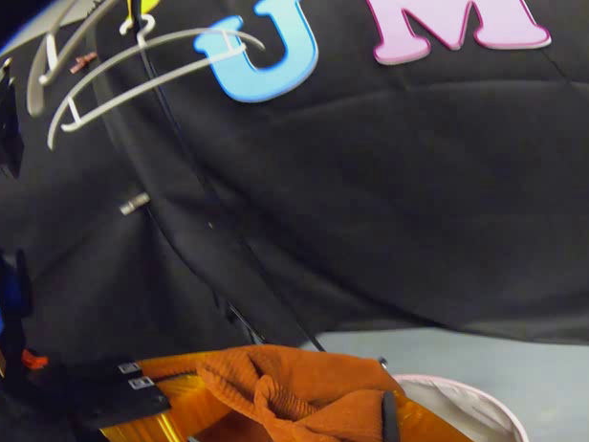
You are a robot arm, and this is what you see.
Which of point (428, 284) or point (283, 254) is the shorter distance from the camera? point (428, 284)
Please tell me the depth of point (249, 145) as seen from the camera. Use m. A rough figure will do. around 0.77 meters
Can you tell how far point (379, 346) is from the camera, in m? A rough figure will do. around 1.15 meters
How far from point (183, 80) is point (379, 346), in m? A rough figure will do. around 1.30 meters
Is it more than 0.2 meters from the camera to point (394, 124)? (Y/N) Y
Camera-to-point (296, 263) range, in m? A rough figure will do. around 1.00 meters
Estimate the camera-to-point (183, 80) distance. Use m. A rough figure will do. around 0.73 meters
